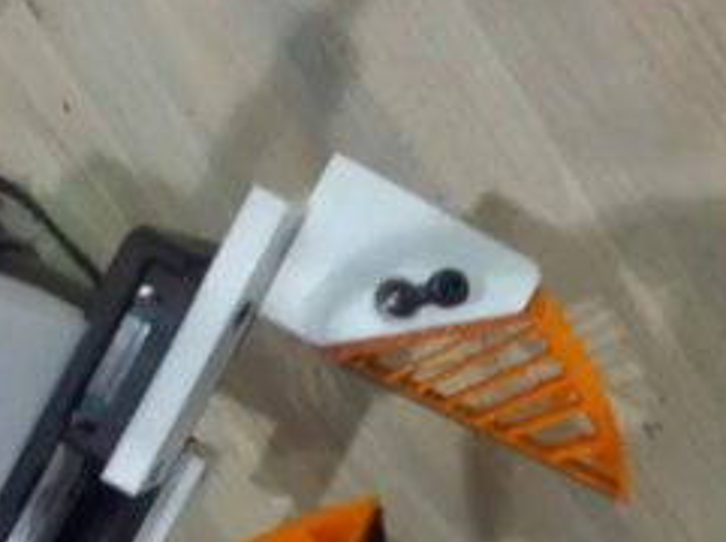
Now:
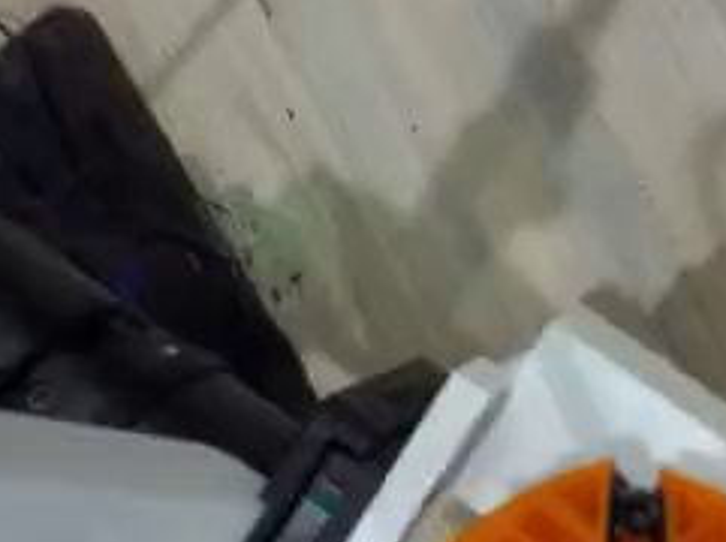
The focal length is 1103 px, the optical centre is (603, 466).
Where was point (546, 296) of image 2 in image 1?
hidden
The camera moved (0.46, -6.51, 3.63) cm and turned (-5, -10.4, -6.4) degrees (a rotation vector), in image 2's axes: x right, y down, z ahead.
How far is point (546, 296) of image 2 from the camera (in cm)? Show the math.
Match in image 1: hidden, so can't triangulate
Depth ≈ 39.4 cm
